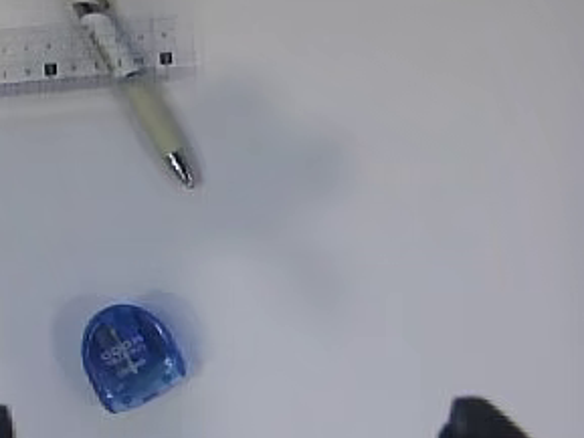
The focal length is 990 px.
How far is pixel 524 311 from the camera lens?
0.411 metres

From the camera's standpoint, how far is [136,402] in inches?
15.43

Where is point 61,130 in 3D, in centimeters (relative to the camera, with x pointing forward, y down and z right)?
(42.4, -3.9, -10.0)

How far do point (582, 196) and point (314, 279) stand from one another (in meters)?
0.116

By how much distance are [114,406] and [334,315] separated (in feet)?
0.317

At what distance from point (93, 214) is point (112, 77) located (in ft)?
0.196

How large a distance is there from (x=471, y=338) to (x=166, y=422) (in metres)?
0.129

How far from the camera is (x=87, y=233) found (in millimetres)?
416

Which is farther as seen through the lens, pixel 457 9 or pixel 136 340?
pixel 457 9

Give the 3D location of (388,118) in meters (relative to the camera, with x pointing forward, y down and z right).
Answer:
(0.424, -0.043, 0.041)

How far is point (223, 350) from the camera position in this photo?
40.8cm

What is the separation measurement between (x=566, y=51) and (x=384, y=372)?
0.156 m

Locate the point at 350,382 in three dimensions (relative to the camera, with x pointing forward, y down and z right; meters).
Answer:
(0.405, 0.067, 0.024)

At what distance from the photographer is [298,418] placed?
1.322 feet

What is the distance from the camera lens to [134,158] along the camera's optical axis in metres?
0.421

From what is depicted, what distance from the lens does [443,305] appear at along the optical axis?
411 mm

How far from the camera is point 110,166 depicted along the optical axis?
0.421 m

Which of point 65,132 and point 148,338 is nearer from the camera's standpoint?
point 148,338

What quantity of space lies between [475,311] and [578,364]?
0.045 m

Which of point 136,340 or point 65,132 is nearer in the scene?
point 136,340

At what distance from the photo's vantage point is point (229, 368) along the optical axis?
0.406 metres
